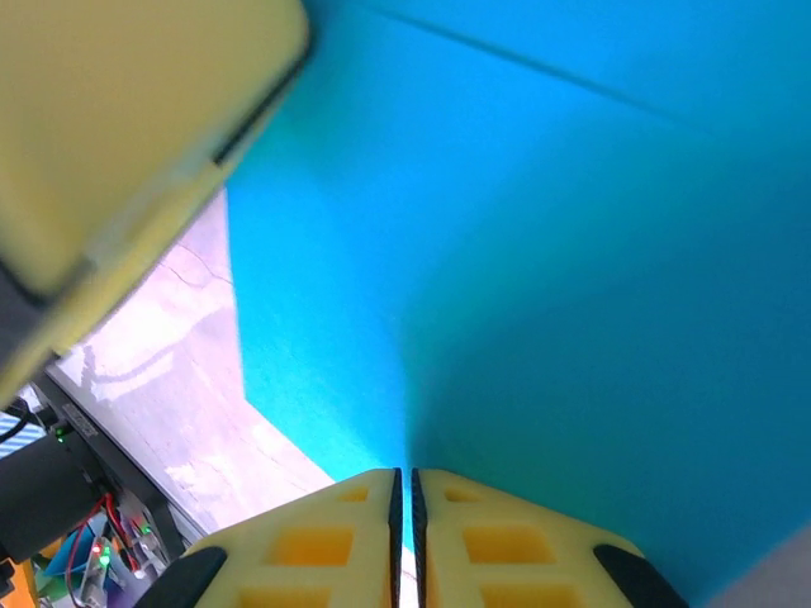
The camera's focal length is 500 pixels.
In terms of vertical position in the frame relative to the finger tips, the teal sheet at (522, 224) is further up.
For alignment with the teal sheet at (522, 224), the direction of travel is right.
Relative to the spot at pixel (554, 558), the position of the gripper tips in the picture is higher.
